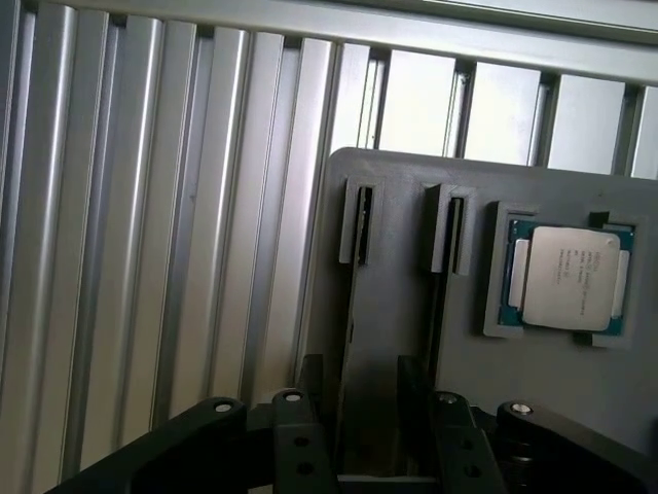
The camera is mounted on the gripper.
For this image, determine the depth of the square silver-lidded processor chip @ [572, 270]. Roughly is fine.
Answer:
approximately 7 inches
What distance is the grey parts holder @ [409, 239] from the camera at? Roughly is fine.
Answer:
approximately 7 inches
